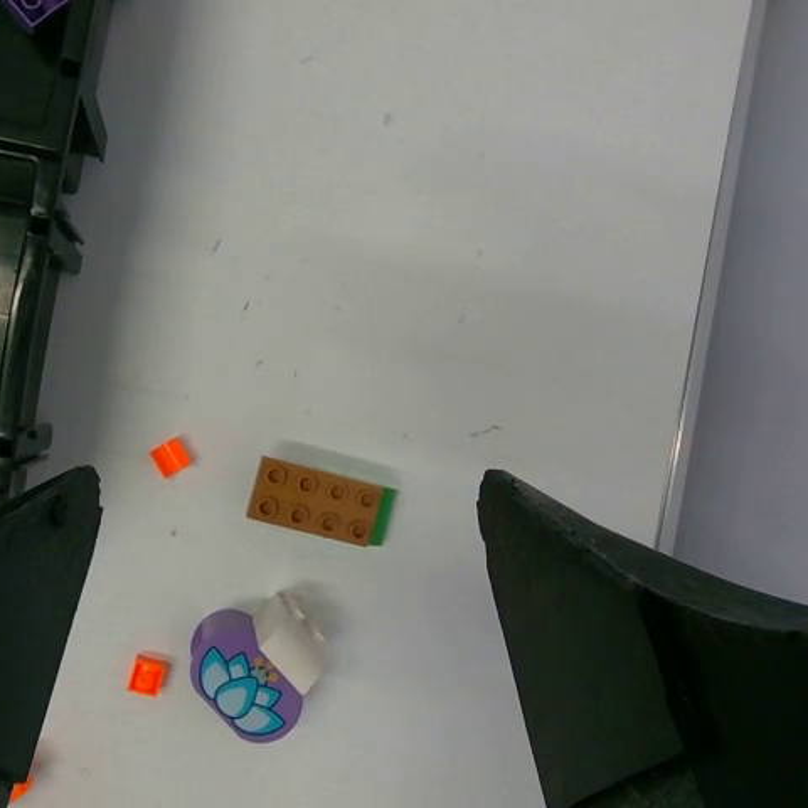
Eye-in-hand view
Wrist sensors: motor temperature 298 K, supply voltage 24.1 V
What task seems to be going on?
Picking up toy building bricks
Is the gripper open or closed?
Open
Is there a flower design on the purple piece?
Yes, the purple piece has a blue flower design on it.
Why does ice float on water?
Ice floats because it is less dense than liquid water.
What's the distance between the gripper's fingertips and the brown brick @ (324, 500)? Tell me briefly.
roughly 7.3 in
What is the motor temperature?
The motor temperature is 298 K.
